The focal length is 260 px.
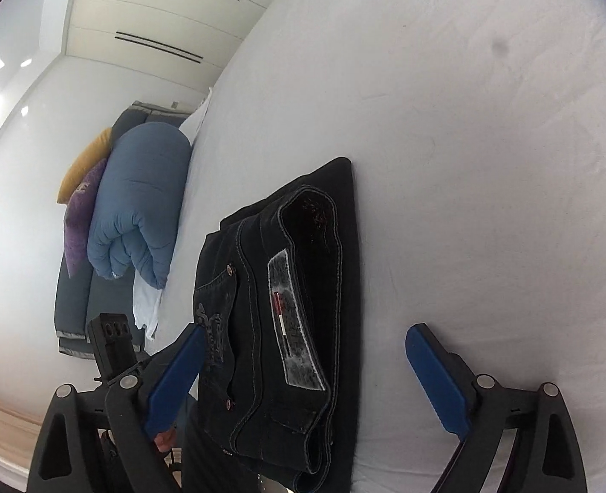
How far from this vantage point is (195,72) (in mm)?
2313

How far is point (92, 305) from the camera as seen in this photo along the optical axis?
1440 millimetres

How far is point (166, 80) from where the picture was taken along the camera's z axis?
7.628 ft

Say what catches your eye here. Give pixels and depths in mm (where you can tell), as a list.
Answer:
- rolled blue quilted duvet (139, 200): 920 mm
- grey rectangular woven label (295, 316)

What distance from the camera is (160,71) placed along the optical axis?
85.78 inches

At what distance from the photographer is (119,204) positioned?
34.97 inches
